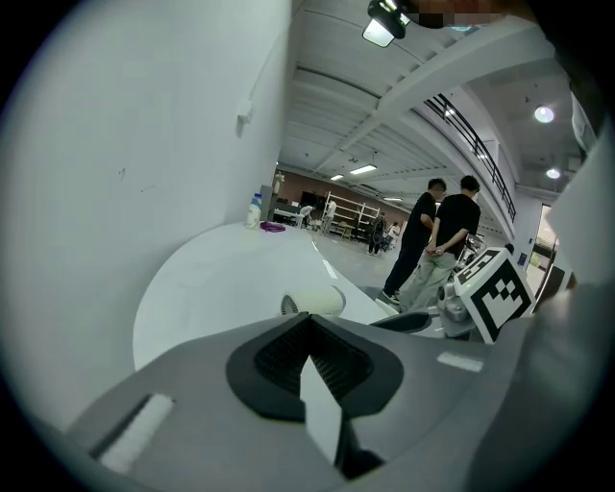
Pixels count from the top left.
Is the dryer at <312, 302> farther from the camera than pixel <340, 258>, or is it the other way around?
pixel <340, 258>

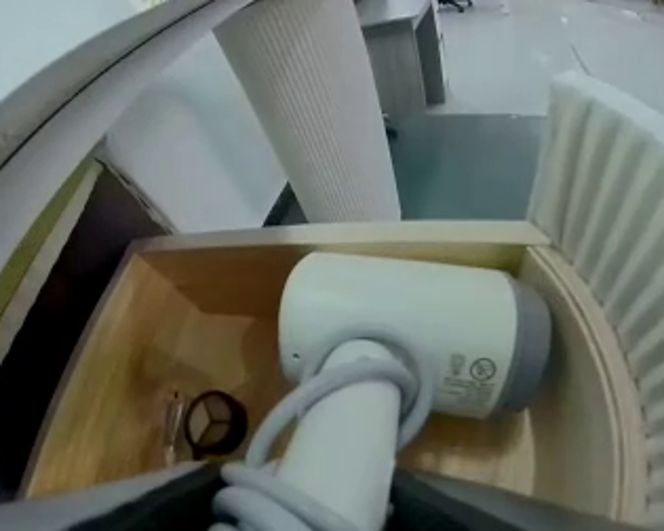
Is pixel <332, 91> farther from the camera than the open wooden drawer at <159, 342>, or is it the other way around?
pixel <332, 91>

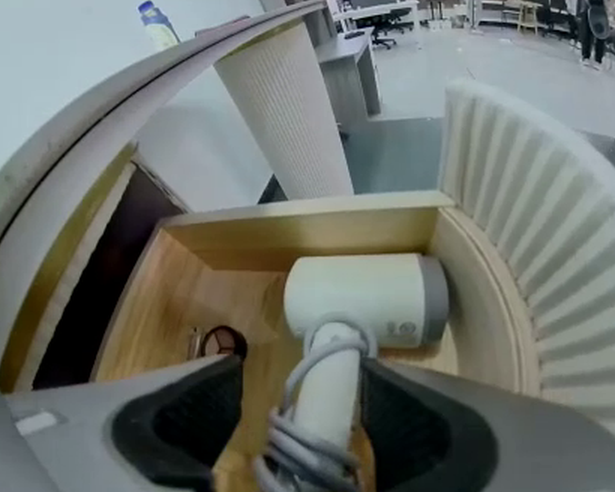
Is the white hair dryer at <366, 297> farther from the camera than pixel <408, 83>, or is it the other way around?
pixel <408, 83>

